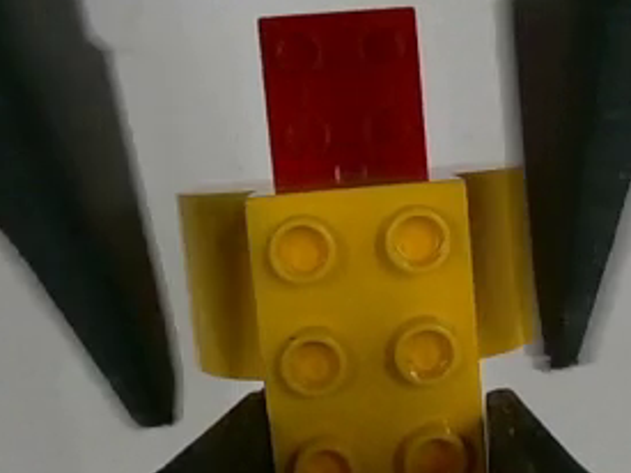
1. Which of the surface at <625, 334> and the surface at <349, 262> is the camera farther from?
The surface at <625, 334> is the more distant one.
2. Who is nearer to the camera, the surface at <58, 233> or the surface at <203, 216>?
The surface at <58, 233> is closest.
3. the depth at the surface at <526, 180>? (in centimetres)
Depth: 13.8 cm.
